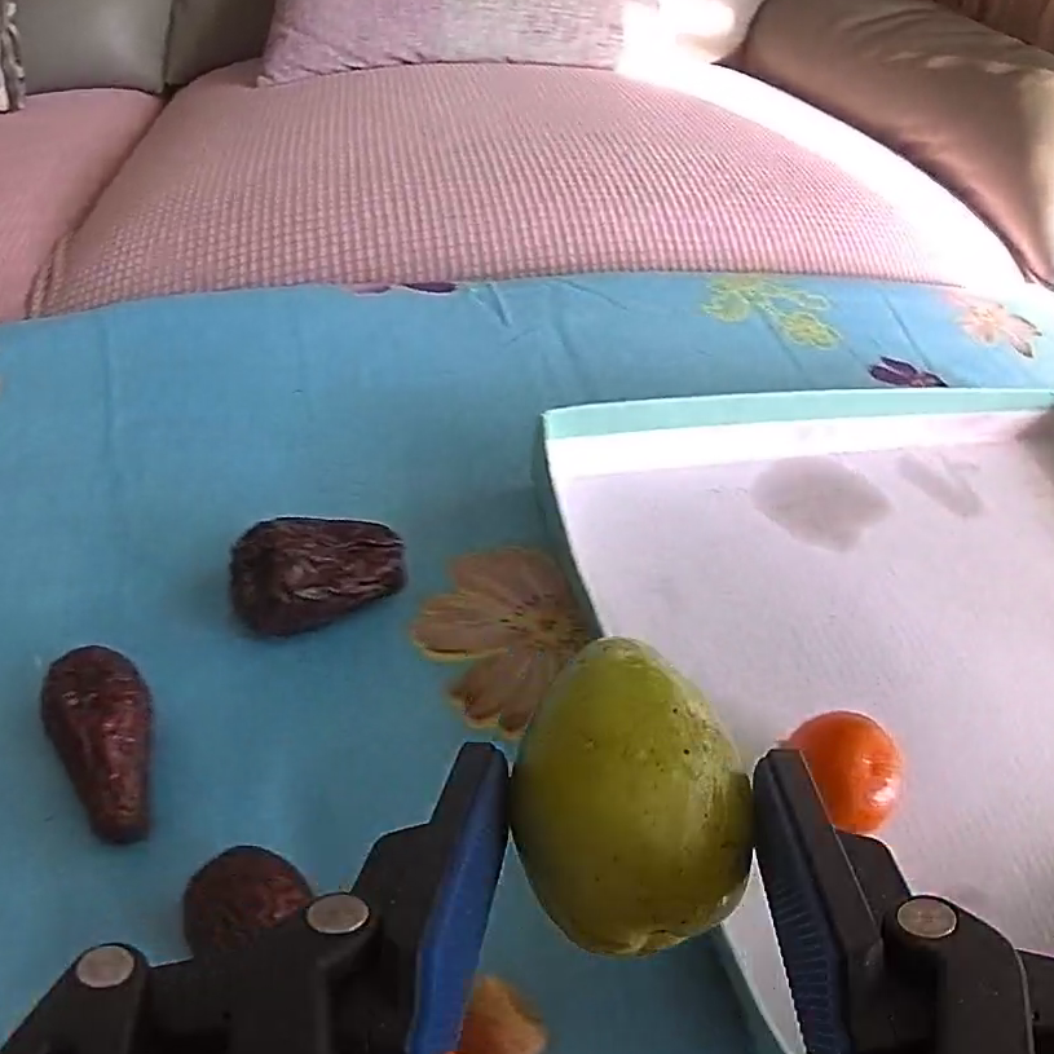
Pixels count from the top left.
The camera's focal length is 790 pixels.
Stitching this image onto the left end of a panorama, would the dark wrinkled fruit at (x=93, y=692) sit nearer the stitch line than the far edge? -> no
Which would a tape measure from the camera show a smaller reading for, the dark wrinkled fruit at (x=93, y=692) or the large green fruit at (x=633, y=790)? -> the large green fruit
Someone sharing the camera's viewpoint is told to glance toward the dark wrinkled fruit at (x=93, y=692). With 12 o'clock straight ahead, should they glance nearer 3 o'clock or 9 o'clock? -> 9 o'clock
